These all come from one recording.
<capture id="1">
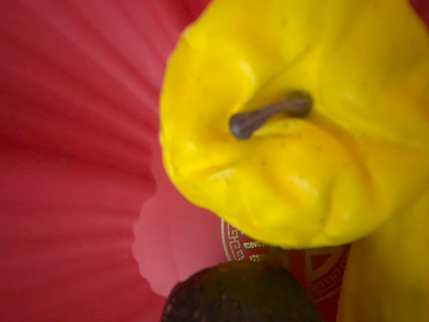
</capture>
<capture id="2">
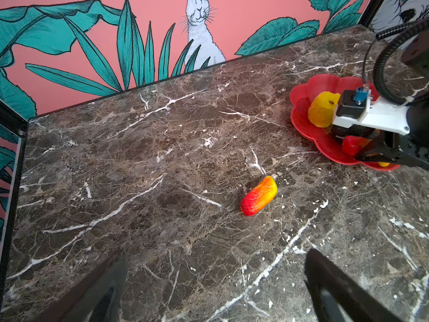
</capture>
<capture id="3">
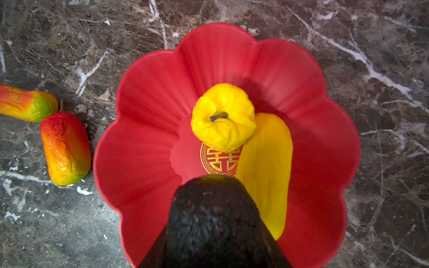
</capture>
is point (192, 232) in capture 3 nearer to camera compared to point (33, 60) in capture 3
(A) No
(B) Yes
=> B
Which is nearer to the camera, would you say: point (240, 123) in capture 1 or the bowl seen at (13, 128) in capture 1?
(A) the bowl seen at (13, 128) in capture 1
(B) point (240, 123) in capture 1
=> B
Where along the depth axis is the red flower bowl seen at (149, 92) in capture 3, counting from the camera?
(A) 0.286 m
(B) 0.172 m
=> B
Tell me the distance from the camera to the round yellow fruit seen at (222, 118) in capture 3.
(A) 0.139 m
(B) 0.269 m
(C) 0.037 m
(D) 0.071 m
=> A
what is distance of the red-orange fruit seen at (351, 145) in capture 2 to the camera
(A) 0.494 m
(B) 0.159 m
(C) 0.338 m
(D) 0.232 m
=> C
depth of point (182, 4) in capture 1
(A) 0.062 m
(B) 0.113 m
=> B
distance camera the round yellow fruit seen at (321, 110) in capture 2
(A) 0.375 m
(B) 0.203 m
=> A
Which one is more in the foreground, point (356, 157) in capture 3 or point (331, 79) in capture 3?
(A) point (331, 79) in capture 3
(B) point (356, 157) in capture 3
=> B
